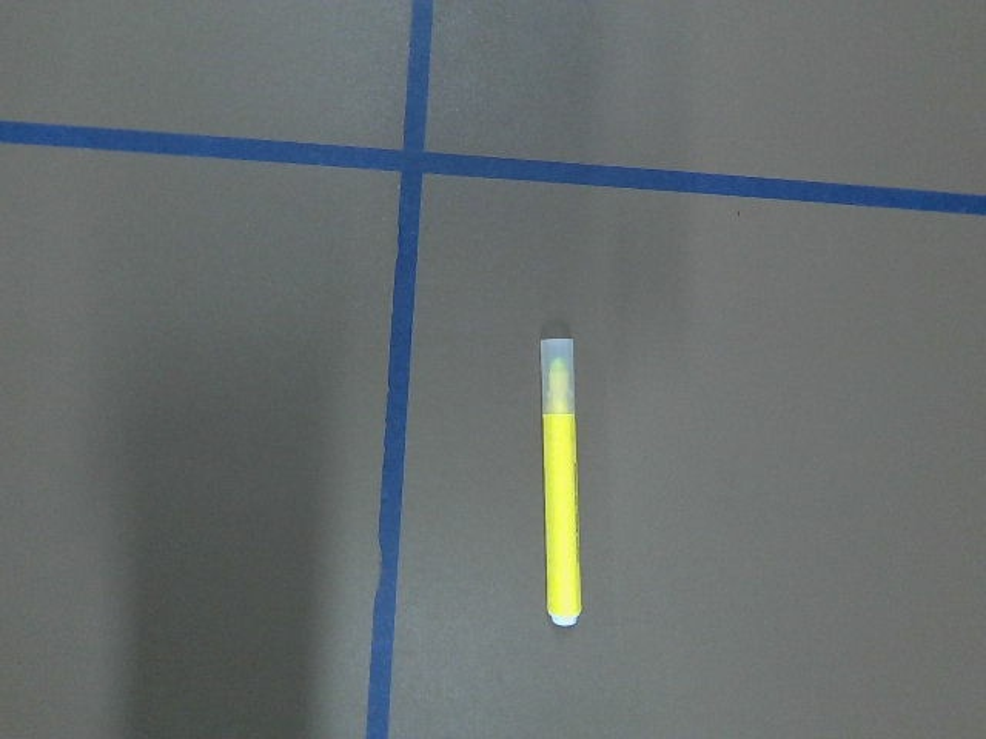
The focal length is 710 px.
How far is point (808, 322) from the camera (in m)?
0.353
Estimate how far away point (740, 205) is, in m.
0.351
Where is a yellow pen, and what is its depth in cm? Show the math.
Position in the image: (563, 482)
Endpoints: (557, 337), (564, 625)
Size in the image = sqrt((564 - 557)^2 + (625 - 337)^2) = 288 px
Actual size: about 13.7 cm
Depth = focal length * actual size / size in the image = 710 * 13.7 / 288 = 33.8 cm
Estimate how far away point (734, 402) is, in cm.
35.0
